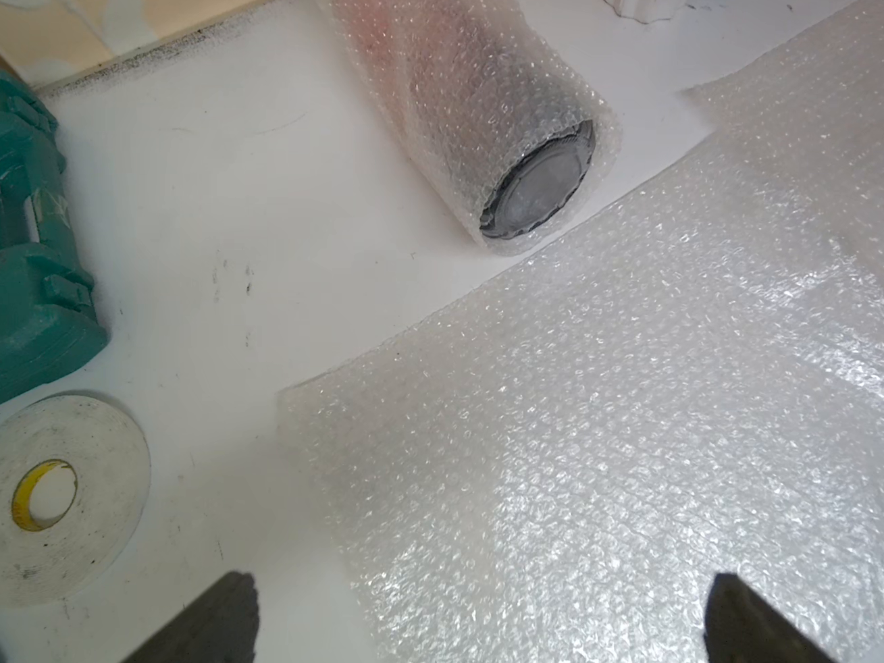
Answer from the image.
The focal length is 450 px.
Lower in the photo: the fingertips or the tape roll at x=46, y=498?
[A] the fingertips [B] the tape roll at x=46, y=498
[A]
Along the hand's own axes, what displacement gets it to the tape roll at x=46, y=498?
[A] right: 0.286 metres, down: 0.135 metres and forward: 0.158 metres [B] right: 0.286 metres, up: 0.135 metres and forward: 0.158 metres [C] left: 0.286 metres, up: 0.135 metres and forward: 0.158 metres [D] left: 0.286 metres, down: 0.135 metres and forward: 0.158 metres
[D]
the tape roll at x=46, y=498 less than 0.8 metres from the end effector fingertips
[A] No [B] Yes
[B]
